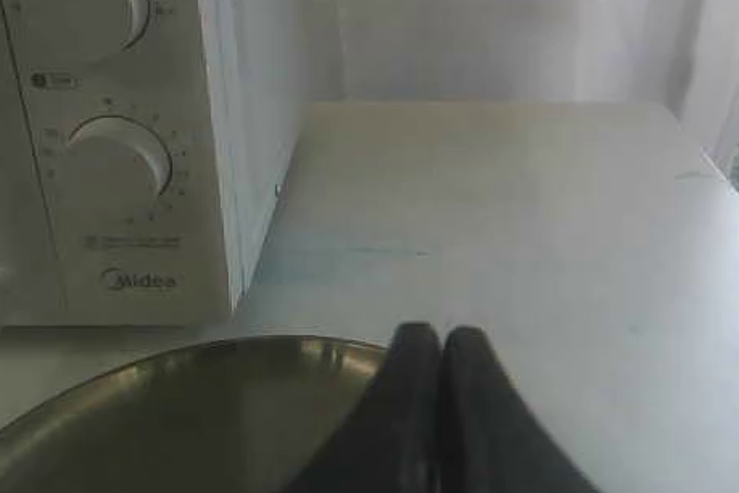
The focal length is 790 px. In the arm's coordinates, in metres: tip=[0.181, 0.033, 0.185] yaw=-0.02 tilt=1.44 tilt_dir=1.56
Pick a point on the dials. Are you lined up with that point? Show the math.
Dials: at (82, 2)
Where the gripper would land if it went straight down: below the picture
Gap right in the picture ≈ -0.145 m
Gap up in the picture ≈ 0.233 m
Picture right, in the arm's axes = (cos(yaw), sin(yaw)) = (cos(-0.02), sin(-0.02)) = (1.000, -0.020)
Picture up, in the arm's axes = (-sin(yaw), cos(yaw)) = (0.020, 1.000)
Move = gap right × picture right + gap up × picture up = -0.145 × (1.000, -0.020) + 0.233 × (0.020, 1.000) = (-0.140, 0.236) m
Goal = tip + move = (0.181, 0.033) + (-0.140, 0.236) = (0.041, 0.269) m
Length of the move = √((-0.140)² + 0.236²) = 0.274 m
Lined up (within 0.02 m)? 0.274 ≥ 0.02, so no
